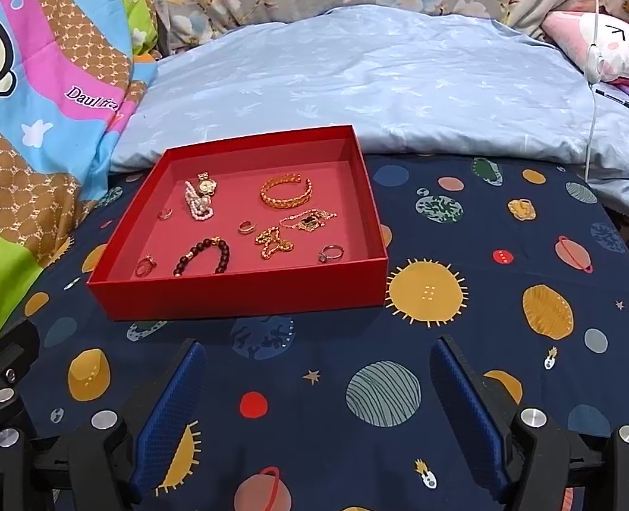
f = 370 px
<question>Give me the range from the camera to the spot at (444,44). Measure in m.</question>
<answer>0.80 m</answer>
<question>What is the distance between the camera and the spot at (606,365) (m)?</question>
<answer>0.21 m</answer>
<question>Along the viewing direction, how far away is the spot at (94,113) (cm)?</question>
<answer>51 cm</answer>
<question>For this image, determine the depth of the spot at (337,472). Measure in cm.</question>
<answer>19 cm</answer>
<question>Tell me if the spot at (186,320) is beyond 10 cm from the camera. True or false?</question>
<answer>true</answer>
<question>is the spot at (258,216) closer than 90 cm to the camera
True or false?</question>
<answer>true</answer>
